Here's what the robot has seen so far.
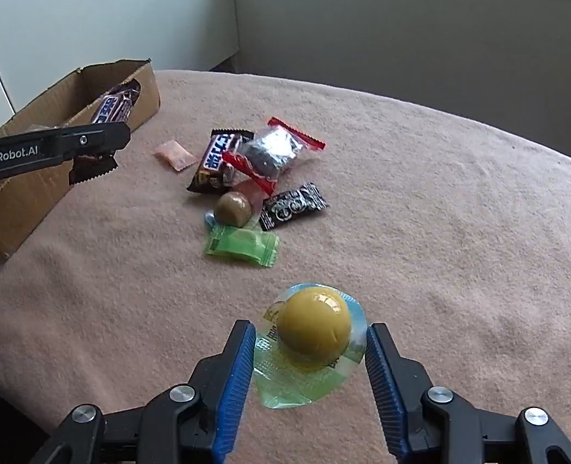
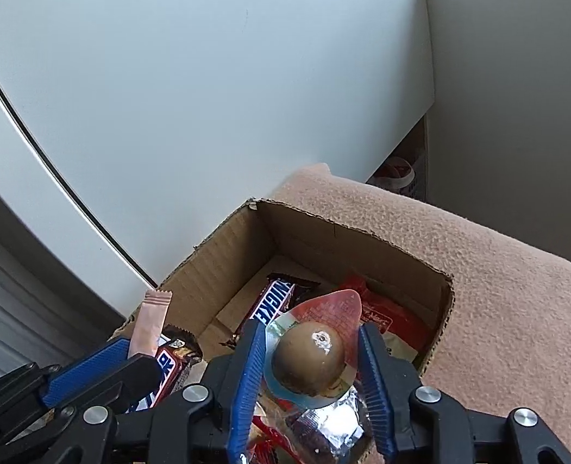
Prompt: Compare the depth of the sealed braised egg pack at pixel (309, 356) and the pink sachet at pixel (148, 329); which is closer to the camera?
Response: sealed braised egg pack

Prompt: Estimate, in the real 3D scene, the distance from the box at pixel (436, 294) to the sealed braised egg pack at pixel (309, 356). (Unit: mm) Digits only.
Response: 108

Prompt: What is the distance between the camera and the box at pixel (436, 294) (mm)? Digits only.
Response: 176

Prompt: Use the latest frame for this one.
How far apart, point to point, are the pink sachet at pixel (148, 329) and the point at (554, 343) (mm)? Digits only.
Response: 248

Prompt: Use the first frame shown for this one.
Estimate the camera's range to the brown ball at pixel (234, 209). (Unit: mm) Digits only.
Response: 230

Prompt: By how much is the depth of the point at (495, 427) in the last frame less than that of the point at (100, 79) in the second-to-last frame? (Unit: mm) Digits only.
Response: 318

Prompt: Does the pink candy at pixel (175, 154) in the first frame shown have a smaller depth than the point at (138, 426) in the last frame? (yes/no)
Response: no

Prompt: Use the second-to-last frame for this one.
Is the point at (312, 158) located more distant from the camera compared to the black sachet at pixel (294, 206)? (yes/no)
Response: yes

